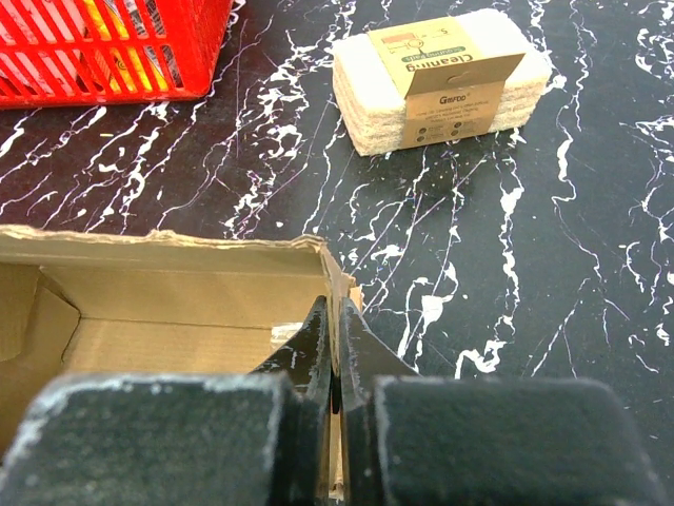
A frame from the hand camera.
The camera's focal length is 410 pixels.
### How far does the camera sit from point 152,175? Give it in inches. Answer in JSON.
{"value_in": 13.1}

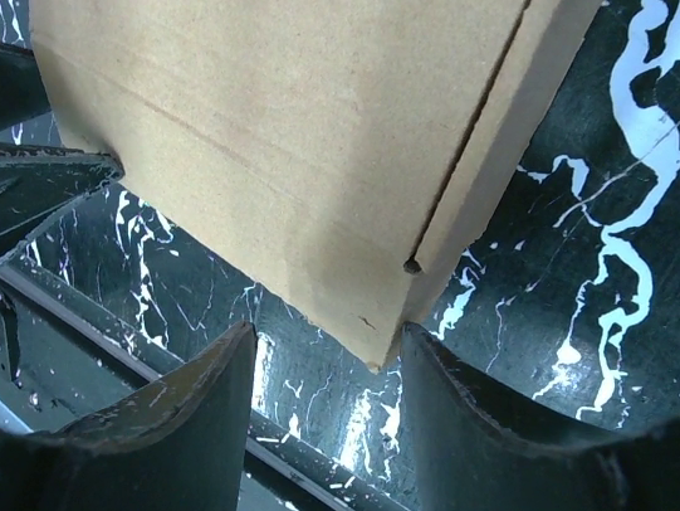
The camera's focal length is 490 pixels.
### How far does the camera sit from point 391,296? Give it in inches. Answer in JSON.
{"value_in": 5.3}

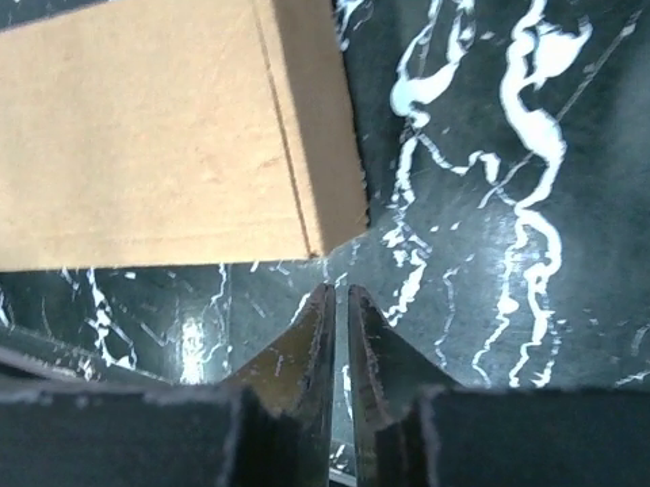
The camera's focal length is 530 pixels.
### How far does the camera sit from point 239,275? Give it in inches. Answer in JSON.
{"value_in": 10.2}

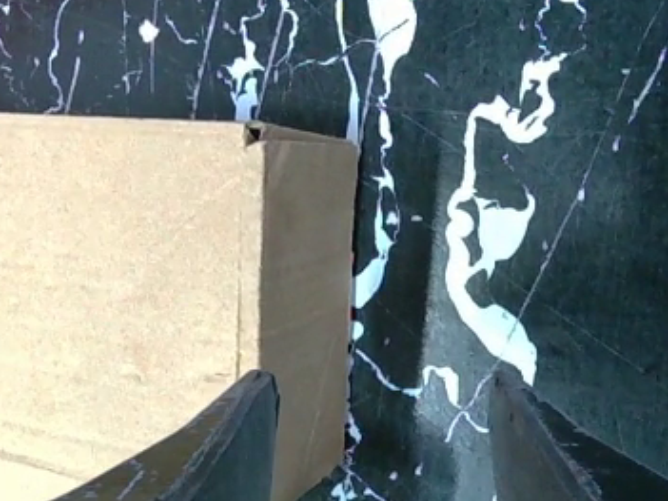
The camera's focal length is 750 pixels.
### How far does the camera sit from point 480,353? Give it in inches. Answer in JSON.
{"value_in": 7.8}

